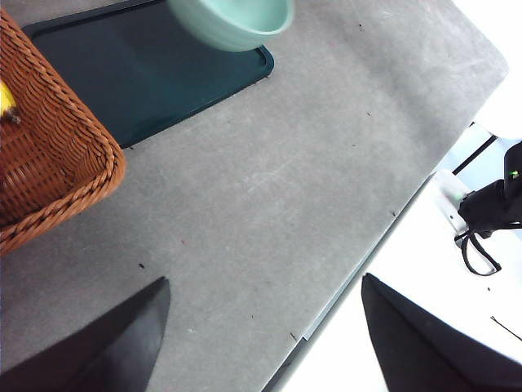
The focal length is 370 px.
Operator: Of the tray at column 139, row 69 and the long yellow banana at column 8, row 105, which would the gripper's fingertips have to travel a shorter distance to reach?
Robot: long yellow banana
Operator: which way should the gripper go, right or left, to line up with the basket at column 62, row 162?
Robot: left
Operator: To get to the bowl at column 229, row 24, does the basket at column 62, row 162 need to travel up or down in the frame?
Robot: up
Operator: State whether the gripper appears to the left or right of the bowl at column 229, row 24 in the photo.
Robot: right
